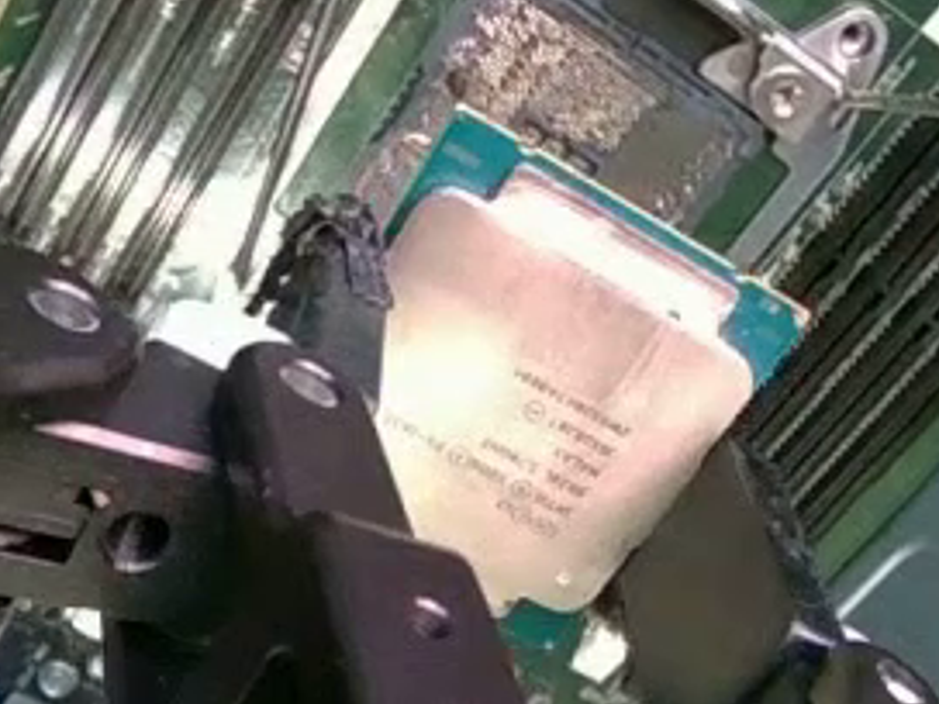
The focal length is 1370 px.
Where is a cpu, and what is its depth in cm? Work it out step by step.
Position in the image: (554, 422)
Edge pixels: (392, 278), (687, 482)
Size in pixels = √((687 − 392)² + (482 − 278)²) = 359 px
Real size ≈ 4.2 cm
Distance from the camera = focal length × real size / size in pixels = 1370 × 4.2 / 359 = 16.0 cm
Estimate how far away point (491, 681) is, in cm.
8.7
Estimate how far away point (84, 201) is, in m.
0.222
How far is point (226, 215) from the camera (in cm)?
22.5
